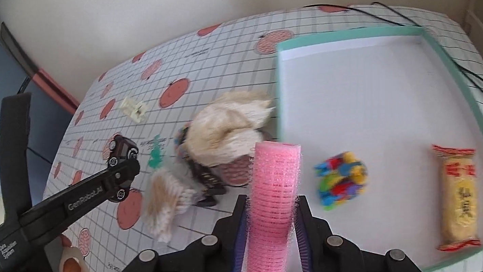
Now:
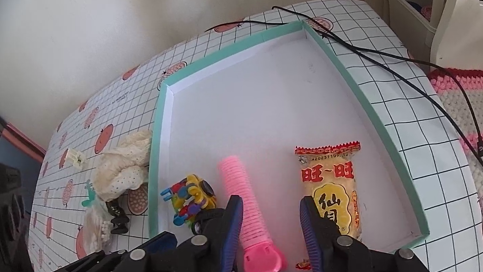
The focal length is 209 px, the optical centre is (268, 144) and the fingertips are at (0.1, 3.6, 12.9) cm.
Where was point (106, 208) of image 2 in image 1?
[190, 173]
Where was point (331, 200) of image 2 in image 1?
[467, 192]
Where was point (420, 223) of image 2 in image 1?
out of view
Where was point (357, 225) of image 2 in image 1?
[478, 217]
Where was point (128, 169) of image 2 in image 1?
[247, 130]
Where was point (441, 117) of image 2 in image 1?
out of view
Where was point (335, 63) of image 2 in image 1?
[456, 77]
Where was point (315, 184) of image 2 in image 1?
[456, 178]
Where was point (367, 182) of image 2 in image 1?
[476, 184]
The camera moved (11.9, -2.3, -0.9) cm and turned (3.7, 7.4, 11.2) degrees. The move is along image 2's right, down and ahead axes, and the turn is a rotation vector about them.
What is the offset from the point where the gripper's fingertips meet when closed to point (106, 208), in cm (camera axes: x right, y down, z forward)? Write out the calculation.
Match in image 1: (190, 173)
Lens distortion: too large to triangulate
Estimated depth: about 21.2 cm
Right of the camera: about -22.2 cm
Down from the camera: about 8.8 cm
From the fingertips = (right, down, depth) - fingertips = (-22.2, 8.8, 21.2) - (0.1, 3.6, 12.9) = (-22.3, 5.2, 8.3) cm
Between the fingers? no
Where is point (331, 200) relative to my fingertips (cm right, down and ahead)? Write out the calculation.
Match in image 1: (467, 192)
Lens distortion: too large to triangulate
Estimated depth: about 14.2 cm
Right of the camera: about 4.6 cm
Down from the camera: about 4.0 cm
From the fingertips = (right, down, depth) - fingertips = (4.6, 4.0, 14.2) - (0.1, 3.6, 12.9) = (4.5, 0.4, 1.3) cm
Between the fingers? maybe
